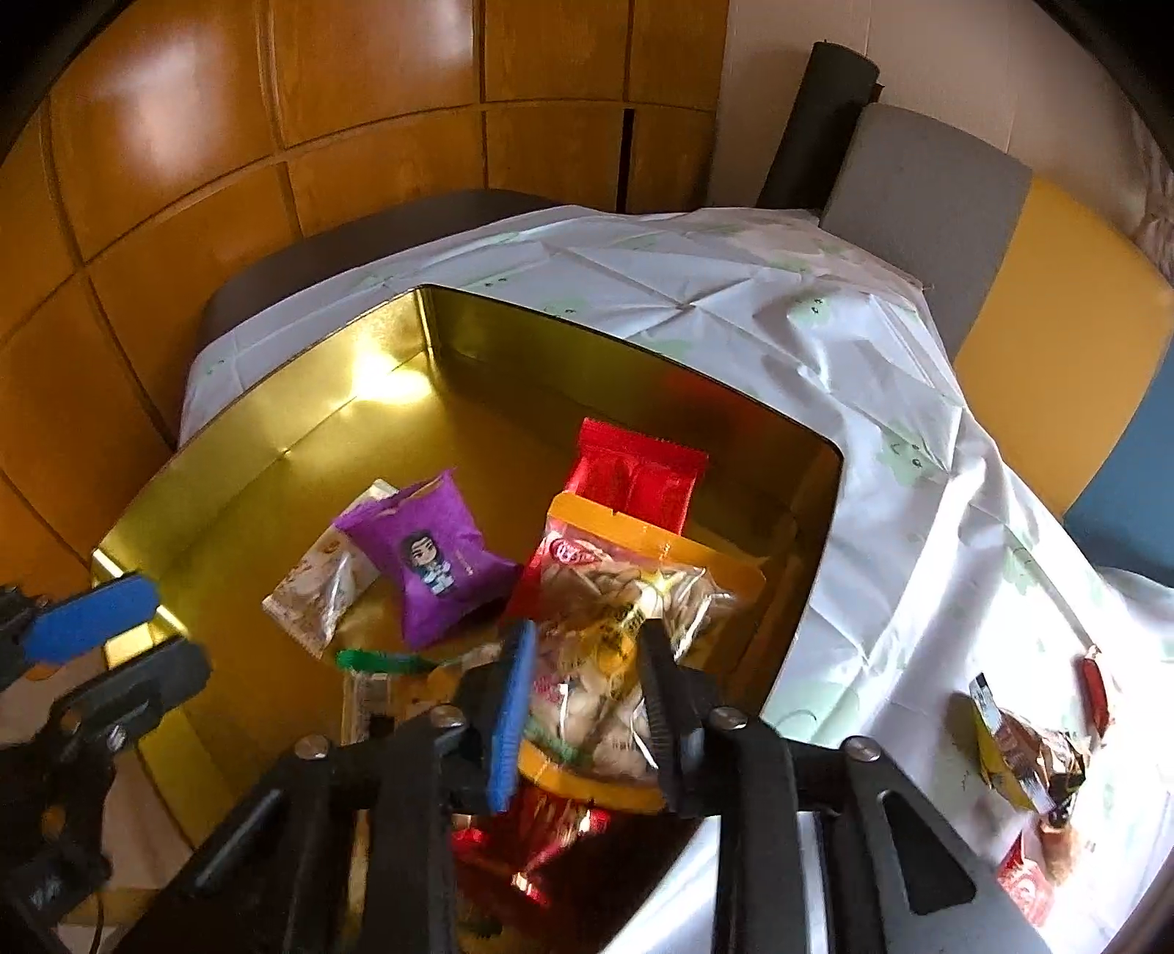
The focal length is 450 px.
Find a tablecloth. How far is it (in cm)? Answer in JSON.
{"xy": [734, 294], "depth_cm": 35.2}
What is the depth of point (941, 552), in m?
0.203
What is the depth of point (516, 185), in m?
0.766
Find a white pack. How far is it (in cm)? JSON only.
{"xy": [316, 588], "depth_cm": 16.5}
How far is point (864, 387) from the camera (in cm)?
28.9
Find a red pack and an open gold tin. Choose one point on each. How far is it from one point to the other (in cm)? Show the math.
Red pack: pixel (639, 470), depth ~ 20.3 cm
Open gold tin: pixel (441, 294), depth ~ 25.8 cm
Difference across the image ~ 17.0 cm
Depth difference = 25.8 - 20.3 = 5.5 cm
Straight-line distance = sqrt(difference across the image**2 + depth difference**2) = sqrt(17.0**2 + 5.5**2) = 17.9 cm
